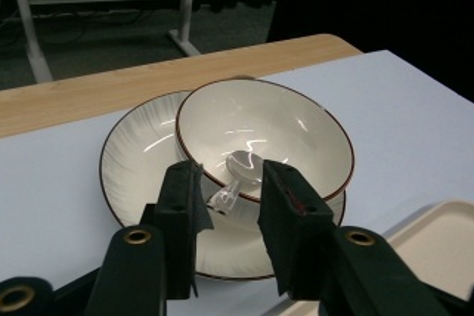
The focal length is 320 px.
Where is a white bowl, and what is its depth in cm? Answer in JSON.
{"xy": [248, 115], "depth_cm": 24.1}
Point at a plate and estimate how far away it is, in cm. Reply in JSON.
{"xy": [139, 148], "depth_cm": 25.8}
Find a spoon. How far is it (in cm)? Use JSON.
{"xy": [244, 163], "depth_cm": 23.4}
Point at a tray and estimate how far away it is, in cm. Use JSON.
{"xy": [452, 244], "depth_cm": 25.1}
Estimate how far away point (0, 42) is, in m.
1.559
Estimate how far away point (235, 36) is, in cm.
195.5
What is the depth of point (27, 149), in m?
0.262
